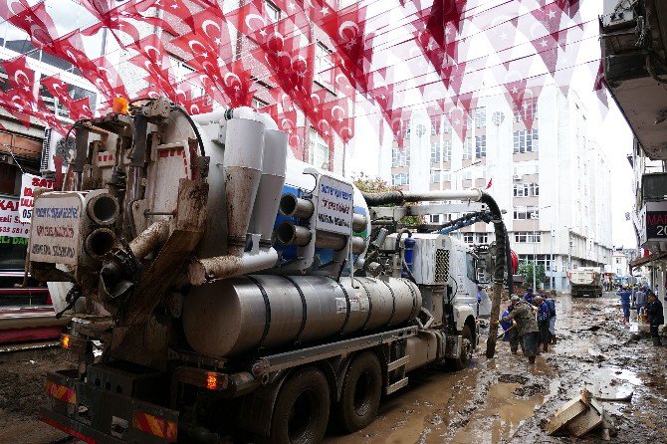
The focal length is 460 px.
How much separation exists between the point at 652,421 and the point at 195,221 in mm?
7282

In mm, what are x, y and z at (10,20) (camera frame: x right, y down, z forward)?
(-6404, -3996, 9062)

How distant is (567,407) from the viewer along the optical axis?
20.4 ft

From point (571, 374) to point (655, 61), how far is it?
6.90 m

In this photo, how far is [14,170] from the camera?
11391 millimetres

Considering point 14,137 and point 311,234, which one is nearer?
point 311,234

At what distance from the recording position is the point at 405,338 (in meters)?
7.50

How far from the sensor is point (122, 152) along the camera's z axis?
461 cm

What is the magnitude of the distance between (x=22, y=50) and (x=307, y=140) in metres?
10.7

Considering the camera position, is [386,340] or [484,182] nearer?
[386,340]

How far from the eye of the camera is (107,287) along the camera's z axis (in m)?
3.65

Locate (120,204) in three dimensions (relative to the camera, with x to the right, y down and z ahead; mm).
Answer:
(-2116, -173, 4551)

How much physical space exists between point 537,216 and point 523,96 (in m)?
49.8

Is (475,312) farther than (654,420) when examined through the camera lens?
Yes

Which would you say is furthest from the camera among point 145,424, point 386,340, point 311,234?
point 386,340

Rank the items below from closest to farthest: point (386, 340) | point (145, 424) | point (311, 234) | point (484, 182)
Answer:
point (145, 424), point (311, 234), point (386, 340), point (484, 182)

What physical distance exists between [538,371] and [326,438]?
6.47 meters

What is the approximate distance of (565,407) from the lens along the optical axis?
6254 millimetres

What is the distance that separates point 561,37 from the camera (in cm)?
682

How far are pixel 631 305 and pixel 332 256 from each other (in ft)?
108

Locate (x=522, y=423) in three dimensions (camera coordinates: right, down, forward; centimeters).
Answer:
(275, 293, 665)

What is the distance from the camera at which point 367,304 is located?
614 cm

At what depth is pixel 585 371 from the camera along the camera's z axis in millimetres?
10445
